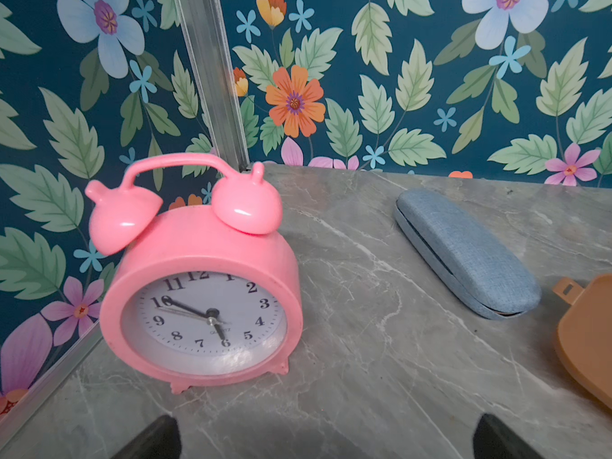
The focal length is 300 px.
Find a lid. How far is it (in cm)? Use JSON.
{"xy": [477, 259], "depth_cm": 24.5}
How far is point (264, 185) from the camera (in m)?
0.167
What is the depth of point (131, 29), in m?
0.309
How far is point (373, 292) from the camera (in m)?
0.261
